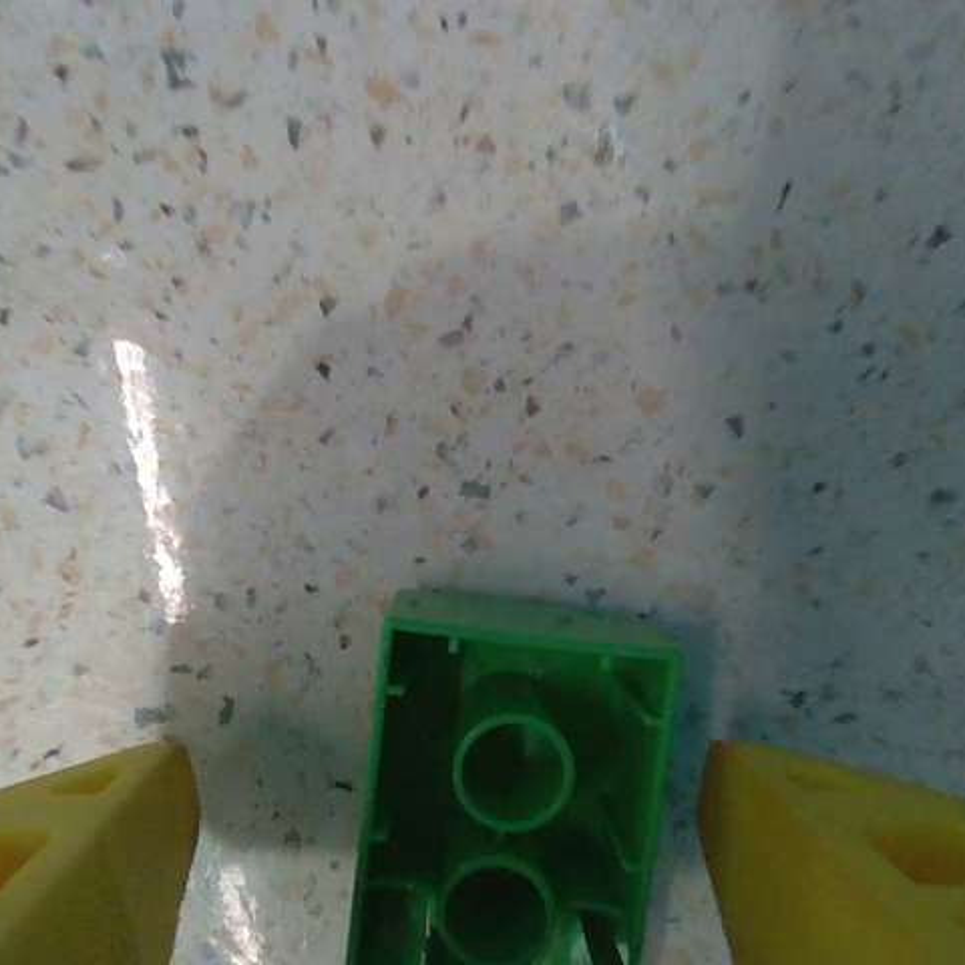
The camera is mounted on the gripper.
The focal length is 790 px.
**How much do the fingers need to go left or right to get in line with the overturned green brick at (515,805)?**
right: 0.008 m

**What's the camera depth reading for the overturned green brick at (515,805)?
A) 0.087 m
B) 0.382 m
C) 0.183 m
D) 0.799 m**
A

